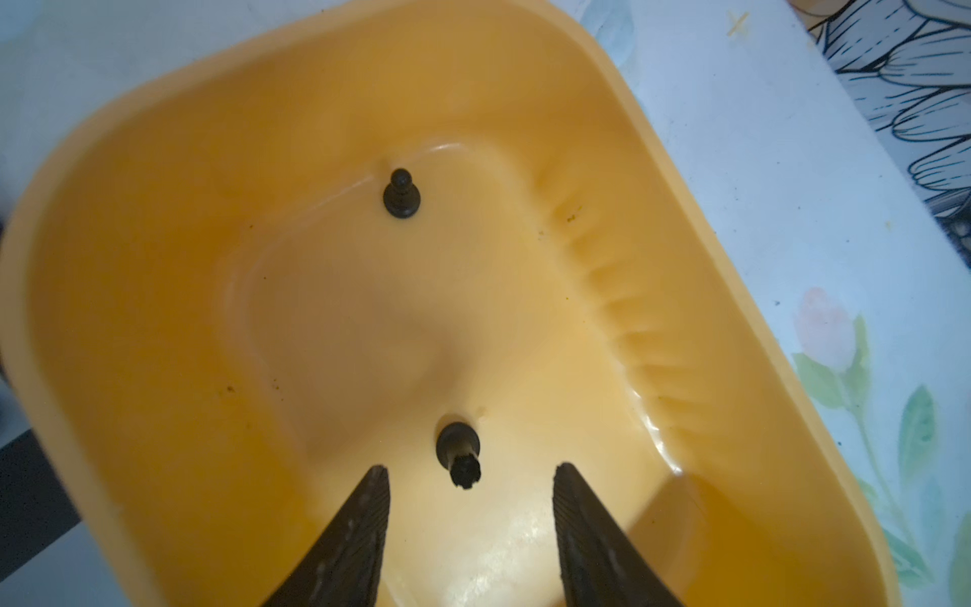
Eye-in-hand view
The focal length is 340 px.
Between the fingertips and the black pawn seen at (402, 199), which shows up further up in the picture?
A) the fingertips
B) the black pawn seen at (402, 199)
B
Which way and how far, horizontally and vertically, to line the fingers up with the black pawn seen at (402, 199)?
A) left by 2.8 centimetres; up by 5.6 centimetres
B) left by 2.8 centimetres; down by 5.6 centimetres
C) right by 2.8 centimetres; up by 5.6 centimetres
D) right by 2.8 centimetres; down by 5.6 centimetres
A
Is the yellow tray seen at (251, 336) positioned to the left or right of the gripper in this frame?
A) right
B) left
B
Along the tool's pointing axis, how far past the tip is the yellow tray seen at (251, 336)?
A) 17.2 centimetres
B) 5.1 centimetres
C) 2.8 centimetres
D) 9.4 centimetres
B
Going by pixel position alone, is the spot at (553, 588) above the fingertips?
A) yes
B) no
B
